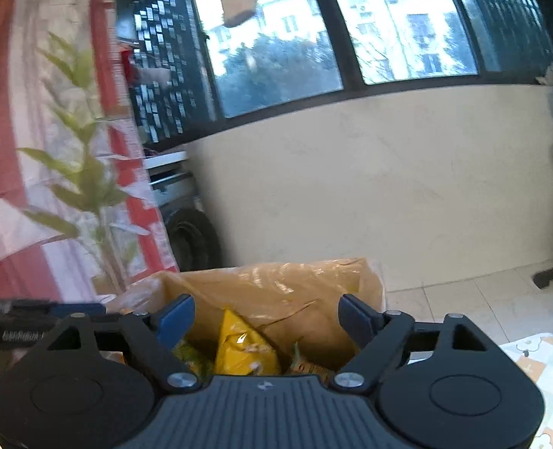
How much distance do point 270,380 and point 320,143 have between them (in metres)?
1.304

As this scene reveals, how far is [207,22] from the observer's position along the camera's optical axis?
52.43 inches

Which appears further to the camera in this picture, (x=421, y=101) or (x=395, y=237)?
(x=395, y=237)

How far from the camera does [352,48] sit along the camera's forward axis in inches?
47.44

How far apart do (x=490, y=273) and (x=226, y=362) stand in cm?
155.6

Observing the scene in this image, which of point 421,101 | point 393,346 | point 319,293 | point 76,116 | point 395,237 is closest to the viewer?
point 393,346

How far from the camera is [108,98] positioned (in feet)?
2.119

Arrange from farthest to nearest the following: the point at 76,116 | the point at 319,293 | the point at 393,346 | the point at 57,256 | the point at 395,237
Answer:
1. the point at 395,237
2. the point at 76,116
3. the point at 57,256
4. the point at 319,293
5. the point at 393,346

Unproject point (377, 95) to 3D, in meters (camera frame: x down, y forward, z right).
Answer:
(-0.585, 1.146, 0.464)

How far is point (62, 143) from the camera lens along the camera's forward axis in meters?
0.522

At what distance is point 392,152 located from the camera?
1200mm

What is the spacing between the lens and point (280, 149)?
133.2cm

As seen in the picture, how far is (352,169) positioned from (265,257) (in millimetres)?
645

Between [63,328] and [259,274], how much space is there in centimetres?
25.9

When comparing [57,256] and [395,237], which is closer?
[57,256]

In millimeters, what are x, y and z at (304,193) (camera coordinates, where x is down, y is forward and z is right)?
(-151, 1363, 136)

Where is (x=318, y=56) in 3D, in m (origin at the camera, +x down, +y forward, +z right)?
(-0.863, 1.273, 0.221)

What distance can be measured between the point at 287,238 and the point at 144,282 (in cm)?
112.0

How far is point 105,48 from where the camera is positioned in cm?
61.8

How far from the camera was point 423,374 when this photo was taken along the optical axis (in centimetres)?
5.4

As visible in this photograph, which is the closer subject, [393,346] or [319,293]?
[393,346]

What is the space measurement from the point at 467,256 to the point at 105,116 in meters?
1.643

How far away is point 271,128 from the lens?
1312 mm
